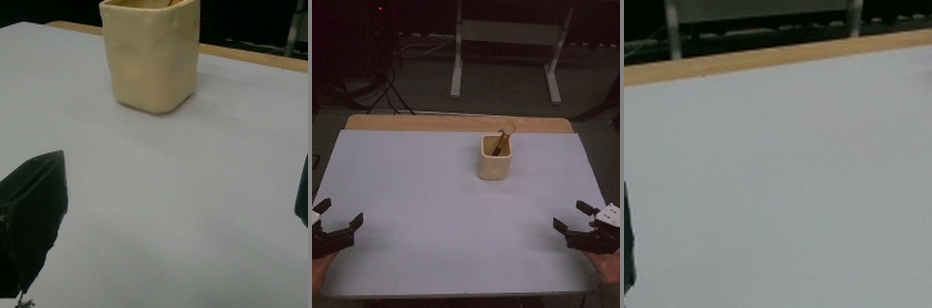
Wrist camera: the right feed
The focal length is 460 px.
Please report how much more distance separates the camera from pixel (x=633, y=26) than from pixel (x=870, y=248).
188.7 cm.

What's the z-distance of pixel (x=637, y=11) from the camera?
211.1 cm.

Is the separation between pixel (x=625, y=170) and the camera under 10 cm?
No.

Please verify whether the lens is less than 70 cm from pixel (x=752, y=124).
Yes.

